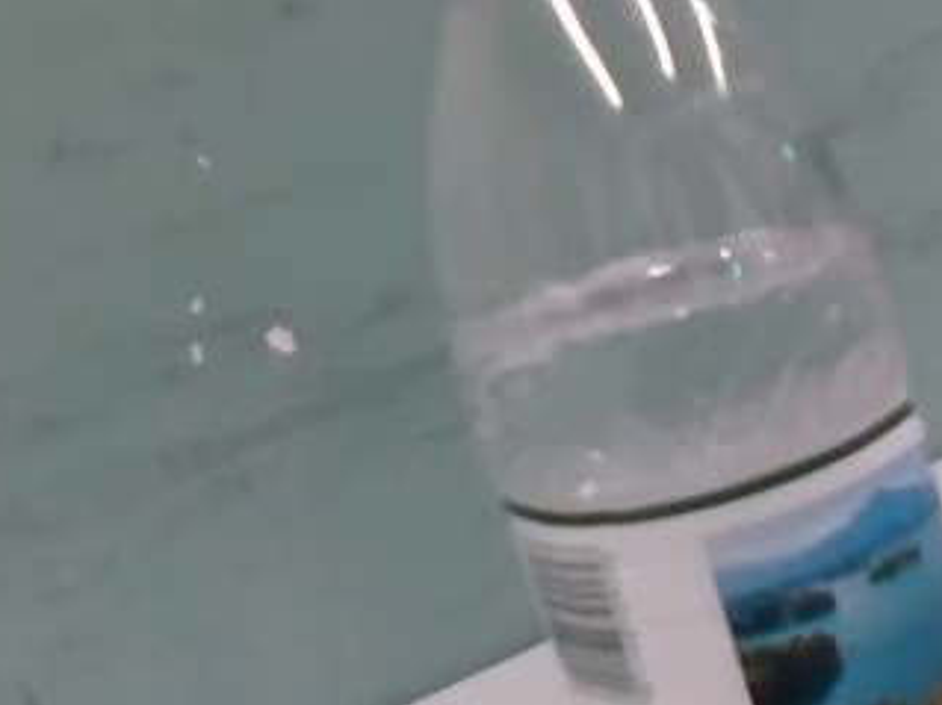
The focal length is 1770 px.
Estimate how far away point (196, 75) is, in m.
0.520
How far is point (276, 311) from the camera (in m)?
0.537
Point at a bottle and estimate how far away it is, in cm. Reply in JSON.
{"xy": [677, 355], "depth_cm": 23.6}
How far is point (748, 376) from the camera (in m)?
0.236
